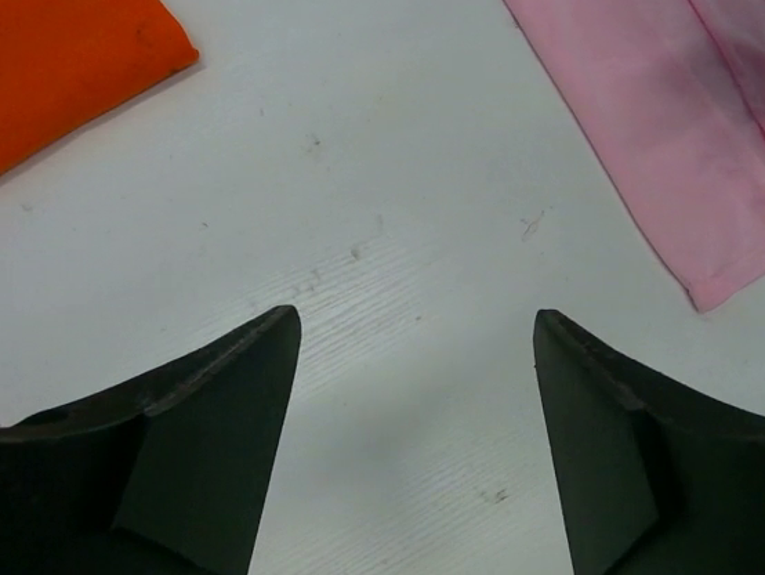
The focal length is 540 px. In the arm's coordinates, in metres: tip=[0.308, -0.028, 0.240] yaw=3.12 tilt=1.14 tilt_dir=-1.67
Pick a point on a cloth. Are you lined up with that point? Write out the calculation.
Cloth: at (657, 31)
Where the gripper would land if lowered straight down: (377, 365)
Offset right in the picture ≈ 0.223 m
Offset up in the picture ≈ 0.275 m
Picture right, in the arm's axes = (cos(yaw), sin(yaw)) = (cos(3.12), sin(3.12)) = (-1.000, 0.022)
Picture up, in the arm's axes = (-sin(yaw), cos(yaw)) = (-0.022, -1.000)
Move = offset right × picture right + offset up × picture up = 0.223 × (-1.000, 0.022) + 0.275 × (-0.022, -1.000) = (-0.229, -0.270) m
New position = tip + move = (0.308, -0.028) + (-0.229, -0.270) = (0.079, -0.298) m
Length of the move = √((-0.229)² + (-0.270)²) = 0.354 m
Lined up (within 0.02 m)? 0.354 ≥ 0.02, so no
